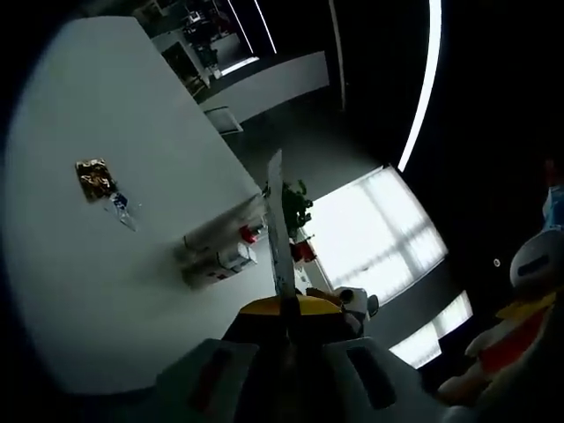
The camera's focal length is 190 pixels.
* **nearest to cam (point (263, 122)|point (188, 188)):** Point (188, 188).
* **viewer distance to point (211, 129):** 0.99 meters.
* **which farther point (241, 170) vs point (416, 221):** Point (416, 221).
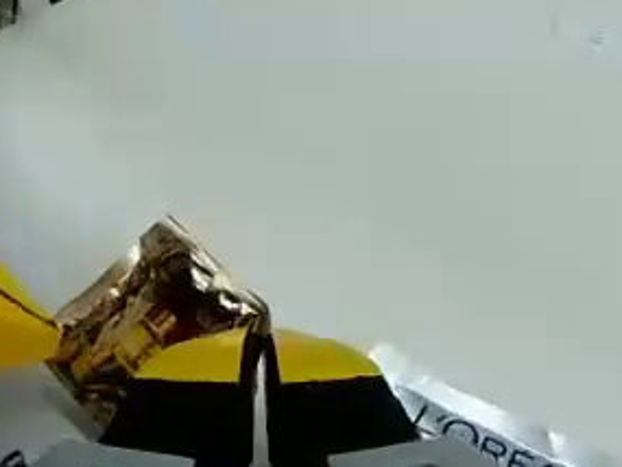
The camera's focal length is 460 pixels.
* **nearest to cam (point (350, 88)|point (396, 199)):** Point (396, 199).
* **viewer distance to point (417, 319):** 0.17 meters.
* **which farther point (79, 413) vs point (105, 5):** Point (105, 5).
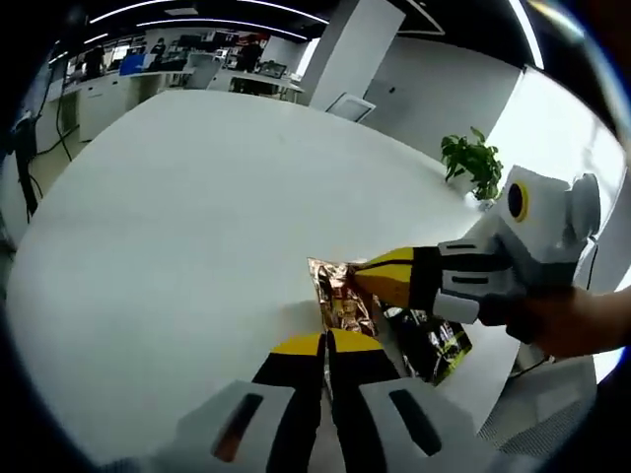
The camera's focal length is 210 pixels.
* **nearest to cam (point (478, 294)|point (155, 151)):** Point (478, 294).
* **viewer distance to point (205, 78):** 1.20 meters.
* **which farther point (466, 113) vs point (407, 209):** Point (466, 113).
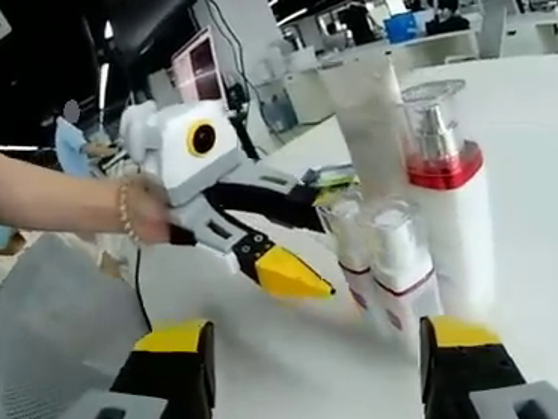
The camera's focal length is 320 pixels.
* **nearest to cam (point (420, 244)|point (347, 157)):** Point (420, 244).
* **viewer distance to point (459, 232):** 0.15 meters.
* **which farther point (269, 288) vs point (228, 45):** Point (228, 45).
